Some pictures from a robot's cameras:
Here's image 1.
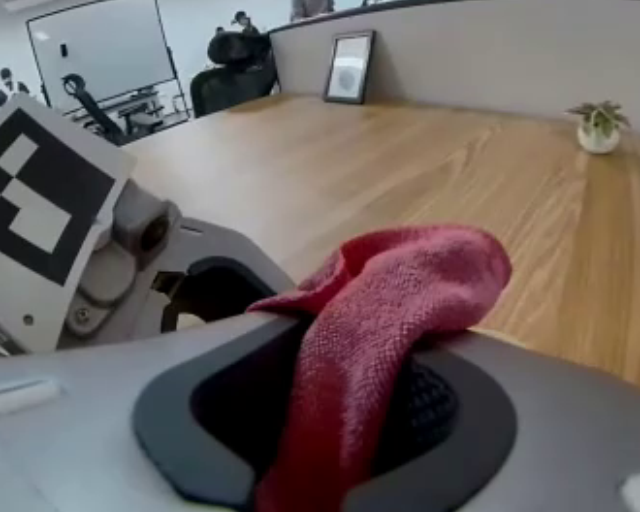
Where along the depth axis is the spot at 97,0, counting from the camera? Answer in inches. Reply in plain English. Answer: From the lens, the spot at 97,0 is about 60.3 inches away.
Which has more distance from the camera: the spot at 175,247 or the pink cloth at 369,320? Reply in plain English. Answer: Of the pink cloth at 369,320 and the spot at 175,247, the one with the larger depth is the spot at 175,247.
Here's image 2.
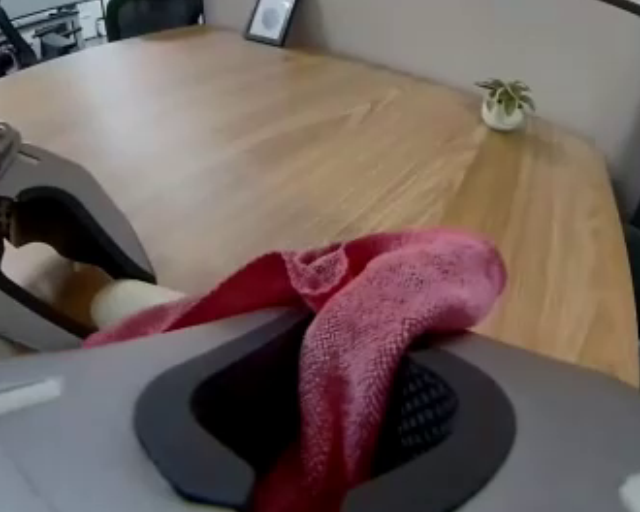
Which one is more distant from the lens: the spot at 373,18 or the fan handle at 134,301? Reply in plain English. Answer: In terms of distance to the camera, between the spot at 373,18 and the fan handle at 134,301 the larger belongs to the spot at 373,18.
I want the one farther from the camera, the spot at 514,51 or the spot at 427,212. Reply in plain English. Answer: Given the spot at 514,51 and the spot at 427,212, the farther one from the lens is the spot at 514,51.
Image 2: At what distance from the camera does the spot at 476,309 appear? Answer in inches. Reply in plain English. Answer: By my estimate, the spot at 476,309 is 3.8 inches from the camera.
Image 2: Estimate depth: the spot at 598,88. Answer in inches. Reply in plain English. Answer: The distance from the camera to the spot at 598,88 is 12.6 inches.
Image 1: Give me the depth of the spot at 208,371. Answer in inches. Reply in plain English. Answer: The spot at 208,371 lies at roughly 2.7 inches from the camera.
